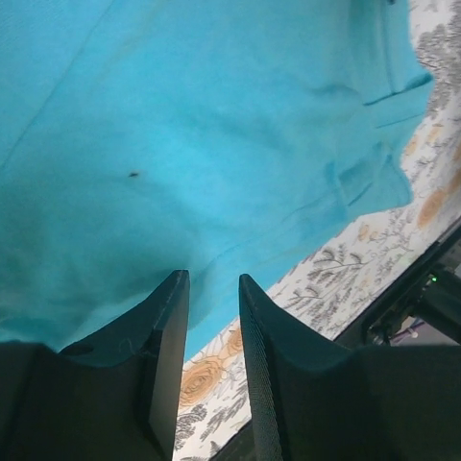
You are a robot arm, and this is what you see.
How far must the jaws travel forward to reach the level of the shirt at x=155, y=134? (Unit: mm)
26mm
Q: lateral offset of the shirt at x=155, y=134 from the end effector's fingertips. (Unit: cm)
Left 1.9cm
